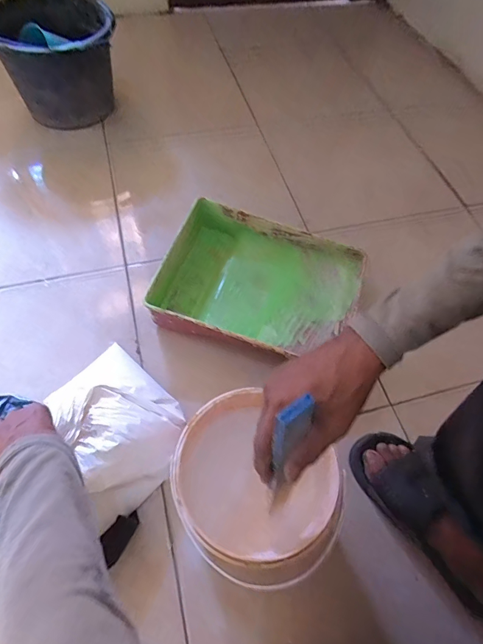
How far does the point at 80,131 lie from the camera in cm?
101.0

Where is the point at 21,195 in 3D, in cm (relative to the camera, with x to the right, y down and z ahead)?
(-51.0, -29.2, 89.0)

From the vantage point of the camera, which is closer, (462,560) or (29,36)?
(462,560)

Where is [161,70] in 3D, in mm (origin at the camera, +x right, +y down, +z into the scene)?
(-300, -937, 1430)

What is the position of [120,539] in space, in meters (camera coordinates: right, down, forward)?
(-0.162, 0.291, 0.524)

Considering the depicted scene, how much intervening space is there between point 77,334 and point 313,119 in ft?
3.51

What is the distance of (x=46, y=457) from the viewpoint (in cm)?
35.8

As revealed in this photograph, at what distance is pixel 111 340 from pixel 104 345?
15 millimetres

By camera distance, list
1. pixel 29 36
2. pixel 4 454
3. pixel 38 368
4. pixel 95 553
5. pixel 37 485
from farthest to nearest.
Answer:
pixel 29 36 > pixel 38 368 > pixel 4 454 > pixel 37 485 > pixel 95 553

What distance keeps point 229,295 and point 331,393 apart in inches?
16.93

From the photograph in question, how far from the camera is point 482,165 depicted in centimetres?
123.6

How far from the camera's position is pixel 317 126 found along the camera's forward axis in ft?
4.33

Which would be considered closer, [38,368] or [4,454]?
[4,454]

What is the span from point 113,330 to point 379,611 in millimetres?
592

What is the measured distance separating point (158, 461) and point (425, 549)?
393 millimetres

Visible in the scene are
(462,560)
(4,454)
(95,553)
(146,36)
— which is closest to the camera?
(95,553)

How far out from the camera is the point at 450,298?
12.25 inches

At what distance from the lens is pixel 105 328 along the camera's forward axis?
28.54 inches

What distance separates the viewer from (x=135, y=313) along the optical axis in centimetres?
73.6

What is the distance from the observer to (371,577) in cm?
54.2

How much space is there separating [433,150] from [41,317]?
1.24m

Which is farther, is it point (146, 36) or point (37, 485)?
point (146, 36)

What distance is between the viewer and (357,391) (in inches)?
12.35
